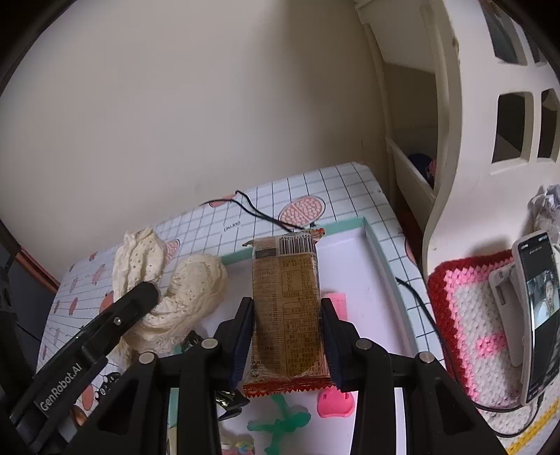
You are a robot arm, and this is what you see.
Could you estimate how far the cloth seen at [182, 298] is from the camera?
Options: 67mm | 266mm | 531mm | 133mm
133mm
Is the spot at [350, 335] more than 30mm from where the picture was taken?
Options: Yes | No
Yes
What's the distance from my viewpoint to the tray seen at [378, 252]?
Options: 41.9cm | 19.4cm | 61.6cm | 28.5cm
19.4cm
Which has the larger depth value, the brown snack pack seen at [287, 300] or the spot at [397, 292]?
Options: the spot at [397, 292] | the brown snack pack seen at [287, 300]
the spot at [397, 292]
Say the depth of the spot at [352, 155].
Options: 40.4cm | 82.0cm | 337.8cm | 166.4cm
40.4cm
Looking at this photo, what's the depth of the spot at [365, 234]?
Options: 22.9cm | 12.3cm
22.9cm
